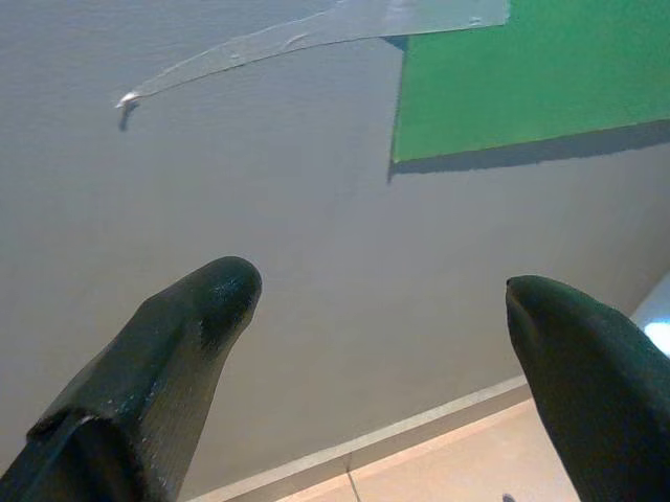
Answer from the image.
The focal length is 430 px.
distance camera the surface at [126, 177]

about 0.258 m

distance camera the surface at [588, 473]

about 0.073 m

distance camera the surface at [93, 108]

about 0.227 m

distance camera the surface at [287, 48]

about 0.245 m

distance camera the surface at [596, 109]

about 0.368 m

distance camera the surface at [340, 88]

about 0.273 m

